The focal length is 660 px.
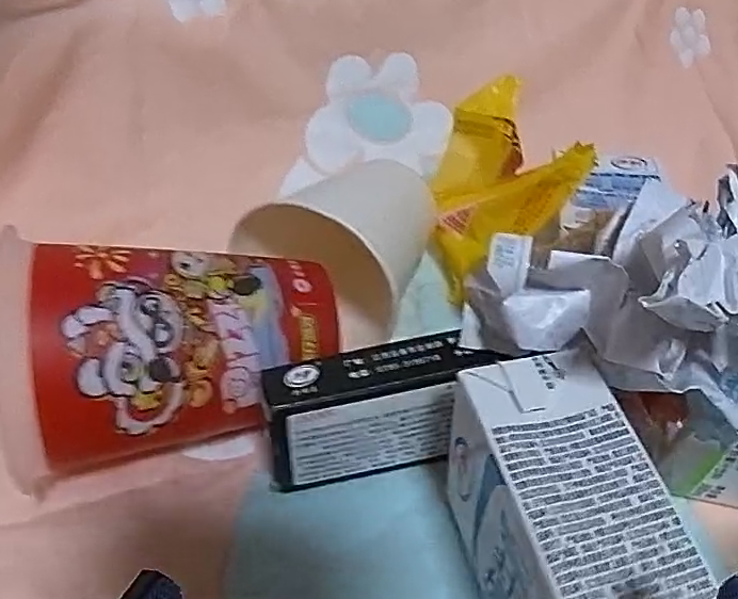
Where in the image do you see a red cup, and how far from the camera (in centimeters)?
(147, 354), 19.1 centimeters

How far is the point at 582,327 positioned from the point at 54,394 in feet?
0.514

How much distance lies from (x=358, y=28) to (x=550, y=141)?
152 mm

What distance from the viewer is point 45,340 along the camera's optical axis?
176 millimetres

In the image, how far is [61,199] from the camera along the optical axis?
31.9cm

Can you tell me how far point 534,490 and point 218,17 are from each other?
0.298 m

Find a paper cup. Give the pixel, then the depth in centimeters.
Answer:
(337, 230), 25.0 centimeters

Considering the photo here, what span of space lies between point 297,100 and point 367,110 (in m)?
0.048

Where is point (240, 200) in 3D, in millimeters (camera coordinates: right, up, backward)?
(-73, 56, -365)

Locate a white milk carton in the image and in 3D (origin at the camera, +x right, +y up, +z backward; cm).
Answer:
(574, 545), at (4.7, -5.6, -13.8)

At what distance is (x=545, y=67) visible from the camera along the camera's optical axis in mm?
430

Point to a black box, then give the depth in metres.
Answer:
(361,411), 0.204 metres

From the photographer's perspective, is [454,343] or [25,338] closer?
[25,338]

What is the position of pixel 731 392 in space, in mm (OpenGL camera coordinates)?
(99, -23, -160)

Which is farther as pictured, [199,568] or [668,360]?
[199,568]

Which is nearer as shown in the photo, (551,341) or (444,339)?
(551,341)

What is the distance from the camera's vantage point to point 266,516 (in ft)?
0.700

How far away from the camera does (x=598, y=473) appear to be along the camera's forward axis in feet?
0.504

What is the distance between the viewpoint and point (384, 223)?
263 millimetres

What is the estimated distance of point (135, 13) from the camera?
31.3 centimetres

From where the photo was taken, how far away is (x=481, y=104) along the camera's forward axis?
0.999 feet
